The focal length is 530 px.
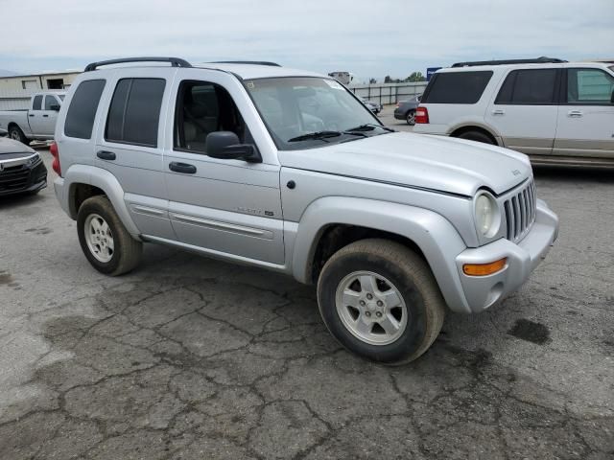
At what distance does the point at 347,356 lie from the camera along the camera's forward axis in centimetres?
346

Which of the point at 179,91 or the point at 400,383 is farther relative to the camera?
the point at 179,91

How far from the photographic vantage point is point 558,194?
26.0 ft

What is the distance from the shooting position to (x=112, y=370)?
133 inches

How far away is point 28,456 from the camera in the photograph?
262 centimetres

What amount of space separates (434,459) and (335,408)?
61 centimetres

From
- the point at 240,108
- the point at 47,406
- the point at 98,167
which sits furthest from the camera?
the point at 98,167

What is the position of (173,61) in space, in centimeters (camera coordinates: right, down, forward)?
(-107, -135, 425)

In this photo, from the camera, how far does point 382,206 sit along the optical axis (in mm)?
3066

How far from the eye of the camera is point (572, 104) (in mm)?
8188

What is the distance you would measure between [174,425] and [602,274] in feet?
12.7

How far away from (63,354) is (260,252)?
4.91 ft

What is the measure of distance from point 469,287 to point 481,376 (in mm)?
652

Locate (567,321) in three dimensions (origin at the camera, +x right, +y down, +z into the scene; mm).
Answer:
(1893, 666, 3850)

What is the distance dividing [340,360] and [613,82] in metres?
7.04

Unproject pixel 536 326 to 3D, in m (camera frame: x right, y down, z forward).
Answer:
(1.65, 0.69, 3.79)

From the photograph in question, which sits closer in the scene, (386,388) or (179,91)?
(386,388)

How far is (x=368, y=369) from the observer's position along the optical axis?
10.8 feet

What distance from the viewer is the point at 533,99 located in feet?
27.7

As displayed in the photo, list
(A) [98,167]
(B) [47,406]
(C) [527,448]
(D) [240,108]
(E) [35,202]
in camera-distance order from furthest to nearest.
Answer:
(E) [35,202], (A) [98,167], (D) [240,108], (B) [47,406], (C) [527,448]

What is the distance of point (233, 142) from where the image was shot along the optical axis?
3469 mm

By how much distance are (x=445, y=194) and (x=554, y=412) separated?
1298 mm
